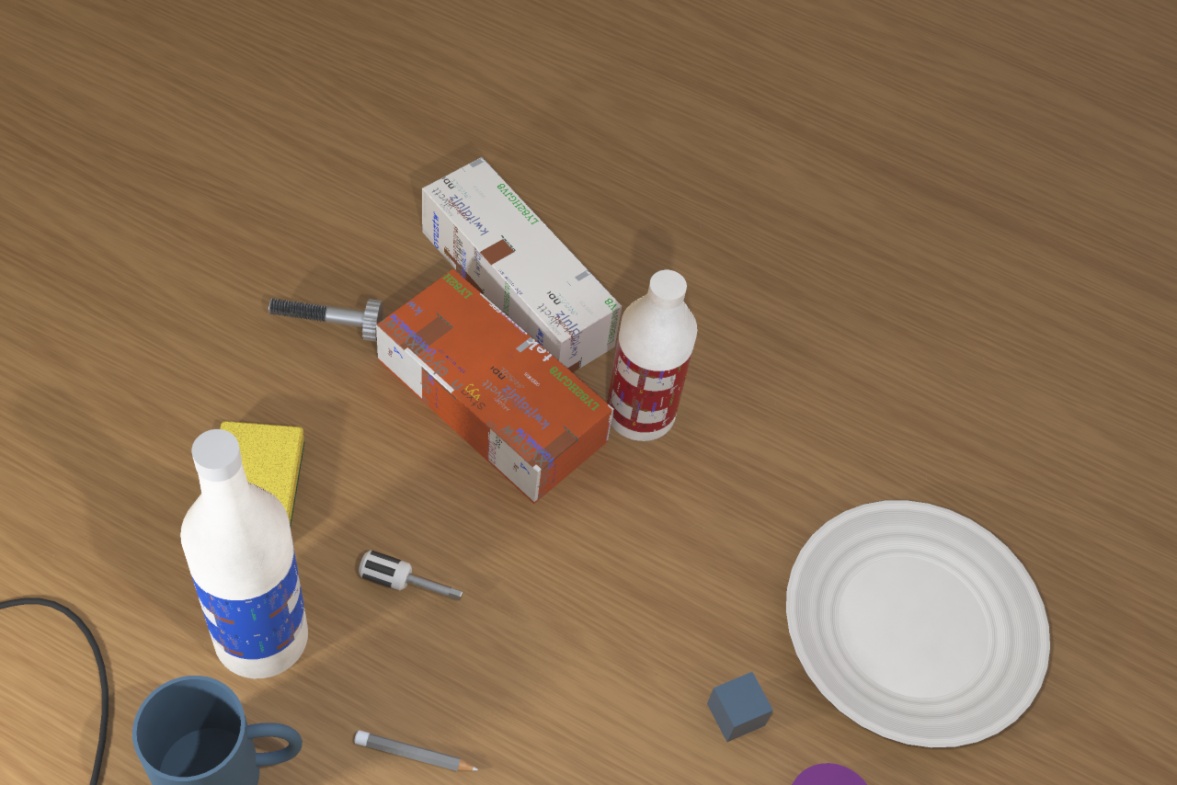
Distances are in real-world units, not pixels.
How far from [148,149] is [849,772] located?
2.934 ft

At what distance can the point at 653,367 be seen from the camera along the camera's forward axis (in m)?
1.253

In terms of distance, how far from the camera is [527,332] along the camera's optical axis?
1.375 m

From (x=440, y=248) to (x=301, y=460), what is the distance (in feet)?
0.863

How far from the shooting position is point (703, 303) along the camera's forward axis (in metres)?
1.444

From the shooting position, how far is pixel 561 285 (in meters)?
1.358

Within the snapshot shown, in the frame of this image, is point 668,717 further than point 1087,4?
No

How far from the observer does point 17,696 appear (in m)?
1.179

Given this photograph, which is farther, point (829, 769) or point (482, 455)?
point (482, 455)

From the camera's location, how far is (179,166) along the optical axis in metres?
1.479

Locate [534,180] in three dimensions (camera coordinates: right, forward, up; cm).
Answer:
(-5.4, 150.9, 21.3)

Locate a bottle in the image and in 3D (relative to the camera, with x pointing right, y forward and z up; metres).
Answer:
(243, 563), at (-0.240, 1.042, -0.119)

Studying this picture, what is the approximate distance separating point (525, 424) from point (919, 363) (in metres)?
0.400

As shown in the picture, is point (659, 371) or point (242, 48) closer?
point (659, 371)

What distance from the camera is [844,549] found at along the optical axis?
1.299 metres

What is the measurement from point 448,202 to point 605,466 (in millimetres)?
290

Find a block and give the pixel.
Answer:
(739, 706)

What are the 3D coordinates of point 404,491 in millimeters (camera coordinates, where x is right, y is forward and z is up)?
(-161, 1306, -86)

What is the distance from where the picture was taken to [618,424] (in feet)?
4.419
